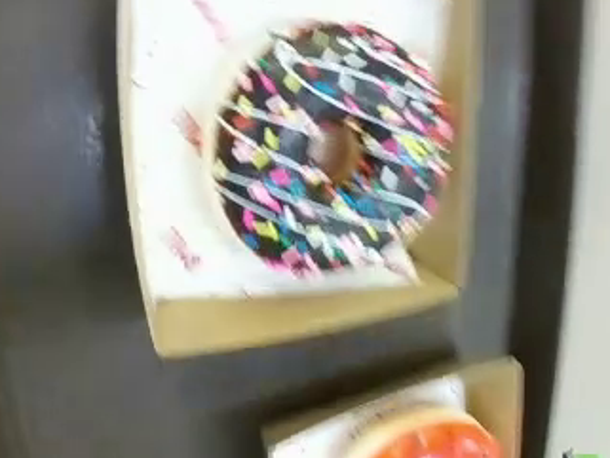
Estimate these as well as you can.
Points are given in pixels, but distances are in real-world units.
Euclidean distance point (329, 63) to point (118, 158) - 85 mm.
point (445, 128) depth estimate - 255 mm.
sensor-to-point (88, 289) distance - 256 mm.
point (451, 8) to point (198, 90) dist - 111 mm.
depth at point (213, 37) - 245 mm.
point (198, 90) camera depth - 249 mm.
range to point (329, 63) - 232 mm.
